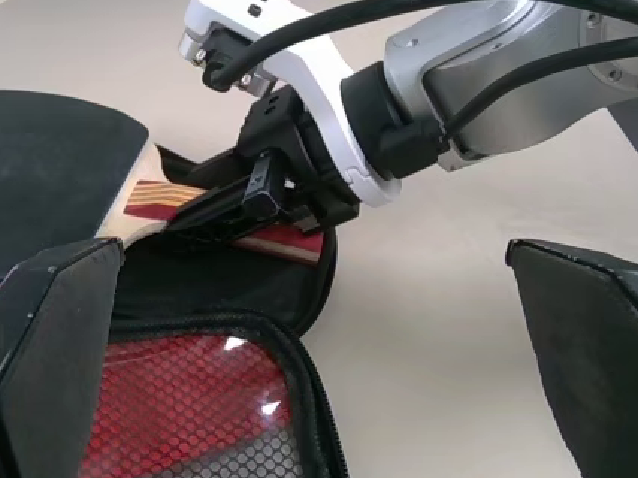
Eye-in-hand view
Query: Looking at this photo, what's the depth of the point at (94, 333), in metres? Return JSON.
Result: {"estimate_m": 0.087}
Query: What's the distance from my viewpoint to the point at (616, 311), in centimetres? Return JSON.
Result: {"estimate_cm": 7.7}
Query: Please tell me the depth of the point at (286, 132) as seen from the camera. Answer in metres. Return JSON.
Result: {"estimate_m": 0.247}
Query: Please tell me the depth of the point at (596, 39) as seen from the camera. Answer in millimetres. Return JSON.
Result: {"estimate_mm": 204}
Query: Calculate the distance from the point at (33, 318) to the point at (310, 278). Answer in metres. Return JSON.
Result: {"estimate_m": 0.225}
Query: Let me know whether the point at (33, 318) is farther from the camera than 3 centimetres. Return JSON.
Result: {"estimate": true}
